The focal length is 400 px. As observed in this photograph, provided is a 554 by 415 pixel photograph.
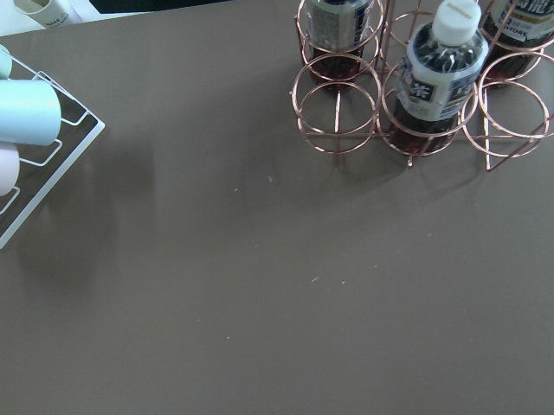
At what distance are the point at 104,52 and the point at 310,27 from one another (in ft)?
1.092

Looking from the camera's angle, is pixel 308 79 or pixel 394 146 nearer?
pixel 394 146

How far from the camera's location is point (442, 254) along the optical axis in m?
0.465

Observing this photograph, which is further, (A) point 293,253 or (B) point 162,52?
(B) point 162,52

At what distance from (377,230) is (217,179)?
0.210m

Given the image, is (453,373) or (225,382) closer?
(453,373)

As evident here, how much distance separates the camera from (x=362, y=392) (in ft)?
1.484

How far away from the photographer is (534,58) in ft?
1.460

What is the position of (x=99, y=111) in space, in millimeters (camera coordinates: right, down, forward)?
(-248, -138, 559)

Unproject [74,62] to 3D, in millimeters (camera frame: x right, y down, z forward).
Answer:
(-293, -212, 579)

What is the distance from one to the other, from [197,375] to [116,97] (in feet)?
1.265

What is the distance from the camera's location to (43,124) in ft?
1.466

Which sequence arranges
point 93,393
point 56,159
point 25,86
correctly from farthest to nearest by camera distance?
point 56,159, point 93,393, point 25,86

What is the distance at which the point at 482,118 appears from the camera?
48.3cm

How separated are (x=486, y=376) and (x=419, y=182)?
22.6cm

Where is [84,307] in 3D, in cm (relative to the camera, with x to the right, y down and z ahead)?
(-24.7, 12.5, 51.4)

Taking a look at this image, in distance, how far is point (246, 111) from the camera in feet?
1.734

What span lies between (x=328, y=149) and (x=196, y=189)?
0.581ft

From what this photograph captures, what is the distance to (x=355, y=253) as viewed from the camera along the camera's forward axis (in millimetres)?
478

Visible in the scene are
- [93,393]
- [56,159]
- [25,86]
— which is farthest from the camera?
[56,159]

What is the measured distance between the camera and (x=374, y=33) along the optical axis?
1.364 ft

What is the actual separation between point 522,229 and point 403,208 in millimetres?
132

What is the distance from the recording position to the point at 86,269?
0.523 metres
